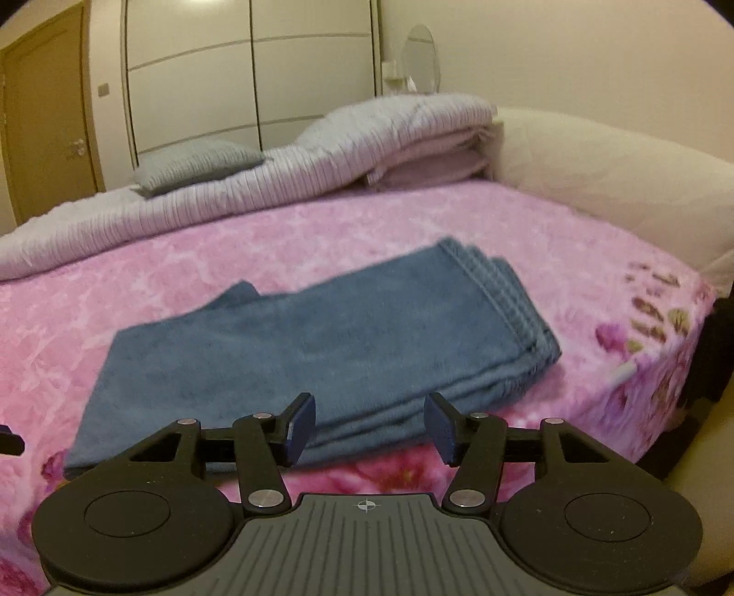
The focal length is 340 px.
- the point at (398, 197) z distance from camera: 34.5 inches.
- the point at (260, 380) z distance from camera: 11.7 inches.
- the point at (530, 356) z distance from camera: 10.5 inches.
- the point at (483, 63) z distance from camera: 41.6 inches.
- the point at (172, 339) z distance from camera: 13.7 inches.
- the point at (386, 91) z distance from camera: 66.4 inches.
